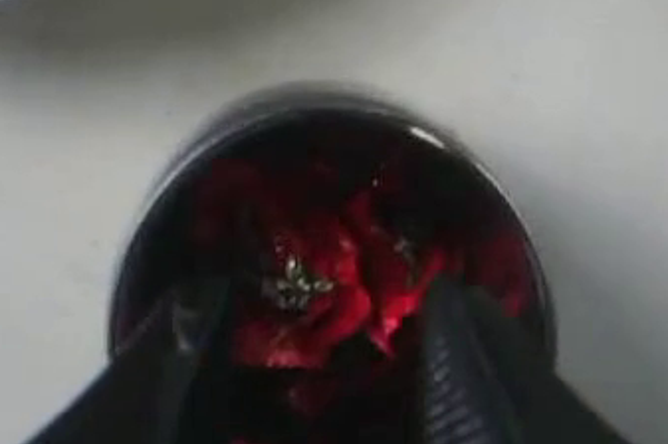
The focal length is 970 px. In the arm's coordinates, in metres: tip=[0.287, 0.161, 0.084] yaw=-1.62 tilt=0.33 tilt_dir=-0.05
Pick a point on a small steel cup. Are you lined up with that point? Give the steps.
Small steel cup: pixel (302, 113)
Spot straight below the gripper: (328, 261)
Error right in the image ≈ -0.005 m
Error up in the image ≈ 0.026 m
Image right, in the arm's axes = (cos(yaw), sin(yaw)) = (cos(-1.62), sin(-1.62)) = (-0.049, -0.999)
Image up, in the arm's axes = (-sin(yaw), cos(yaw)) = (0.999, -0.049)
Move = error right × image right + error up × image up = -0.005 × (-0.049, -0.999) + 0.026 × (0.999, -0.049) = (0.026, 0.004) m
New position = tip + move = (0.287, 0.161) + (0.026, 0.004) = (0.313, 0.165) m
Distance to move = √(0.026² + 0.004²) = 0.026 m
Lined up (within 0.02 m)? 0.026 ≥ 0.02, so no
